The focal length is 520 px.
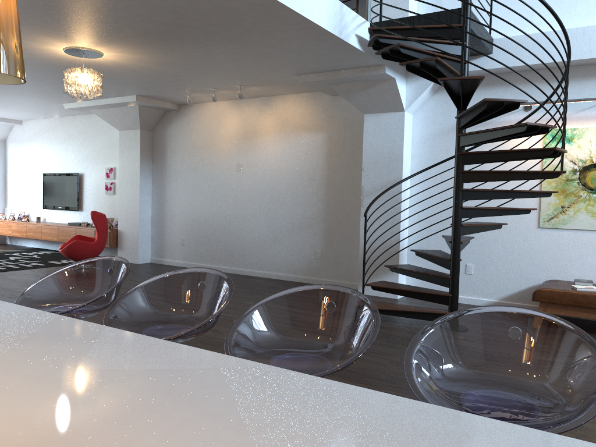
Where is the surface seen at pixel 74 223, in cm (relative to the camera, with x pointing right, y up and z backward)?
(-471, 1, -1088)

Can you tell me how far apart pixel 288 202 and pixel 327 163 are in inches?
36.4

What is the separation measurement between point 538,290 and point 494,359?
4442 mm

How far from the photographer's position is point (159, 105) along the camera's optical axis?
30.0ft

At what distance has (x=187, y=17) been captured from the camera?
4.82 metres

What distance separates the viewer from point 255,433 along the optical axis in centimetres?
104

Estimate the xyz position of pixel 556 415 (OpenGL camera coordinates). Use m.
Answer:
(0.67, -0.50, -1.34)

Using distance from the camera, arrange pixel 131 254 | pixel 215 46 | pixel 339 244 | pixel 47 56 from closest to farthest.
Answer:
pixel 215 46, pixel 47 56, pixel 339 244, pixel 131 254

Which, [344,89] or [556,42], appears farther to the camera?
[344,89]

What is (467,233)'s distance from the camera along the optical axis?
18.1ft

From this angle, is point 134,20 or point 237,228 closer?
point 134,20

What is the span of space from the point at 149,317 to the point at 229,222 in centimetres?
681

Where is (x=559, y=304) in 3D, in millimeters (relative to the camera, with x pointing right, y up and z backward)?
(2779, -865, -5496)

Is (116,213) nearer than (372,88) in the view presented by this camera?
No

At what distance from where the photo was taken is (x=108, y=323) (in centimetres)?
202

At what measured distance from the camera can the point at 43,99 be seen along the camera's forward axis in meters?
9.33

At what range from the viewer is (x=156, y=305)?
2.26 metres

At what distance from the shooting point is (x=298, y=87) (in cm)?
772

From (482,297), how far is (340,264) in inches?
83.4

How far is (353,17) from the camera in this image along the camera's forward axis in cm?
552

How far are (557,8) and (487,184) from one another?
2.24 meters

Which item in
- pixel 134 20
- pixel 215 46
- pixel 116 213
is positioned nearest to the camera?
pixel 134 20

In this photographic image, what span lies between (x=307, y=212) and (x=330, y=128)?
135cm
